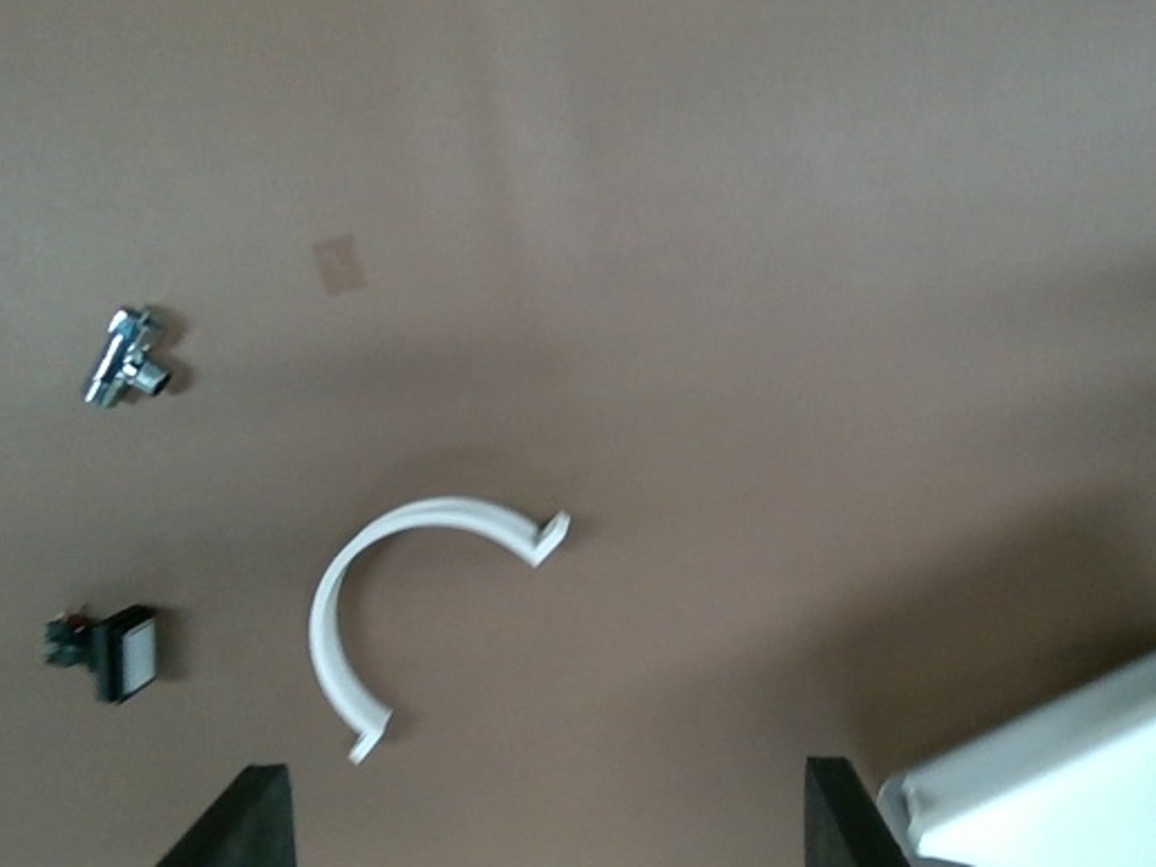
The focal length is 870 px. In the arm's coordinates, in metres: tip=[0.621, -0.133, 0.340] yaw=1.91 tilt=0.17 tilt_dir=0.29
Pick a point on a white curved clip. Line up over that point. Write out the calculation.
White curved clip: at (499, 523)
Spot straight below the gripper: (594, 406)
Gap right in the picture ≈ -0.056 m
Gap up in the picture ≈ -0.065 m
Picture right, in the arm's axes = (cos(yaw), sin(yaw)) = (cos(1.91), sin(1.91)) = (-0.333, 0.943)
Picture up, in the arm's axes = (-sin(yaw), cos(yaw)) = (-0.943, -0.333)
Move = gap right · picture right + gap up · picture up = -0.056 · (-0.333, 0.943) + (-0.065) · (-0.943, -0.333) = (0.080, -0.031) m
Goal = tip + move = (0.621, -0.133) + (0.080, -0.031) = (0.701, -0.164) m
Length of the move = √(0.080² + (-0.031)²) = 0.086 m
Already lined up (within 0.02 m)? 0.086 ≥ 0.02, so no
